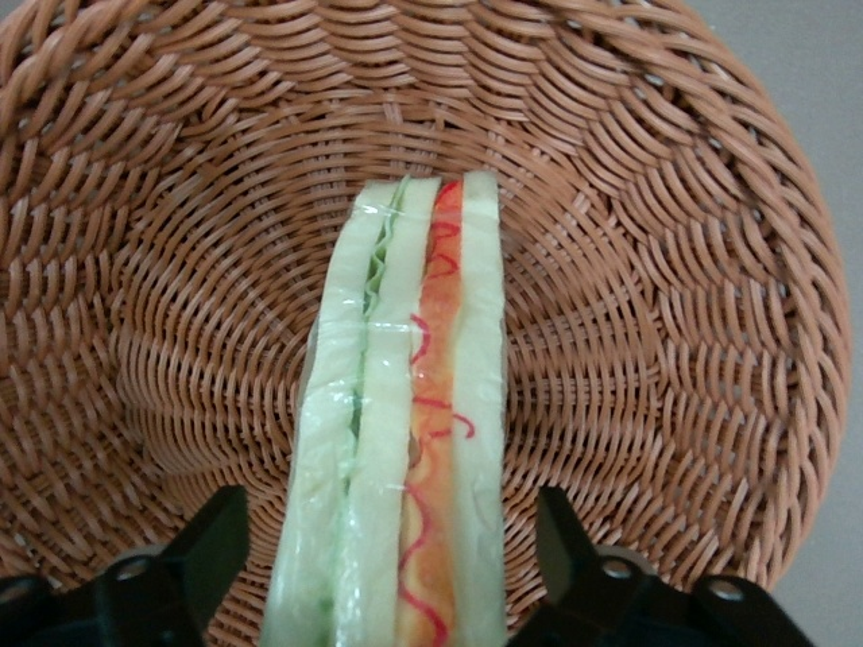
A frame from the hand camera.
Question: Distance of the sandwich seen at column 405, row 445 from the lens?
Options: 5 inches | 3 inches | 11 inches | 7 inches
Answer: 5 inches

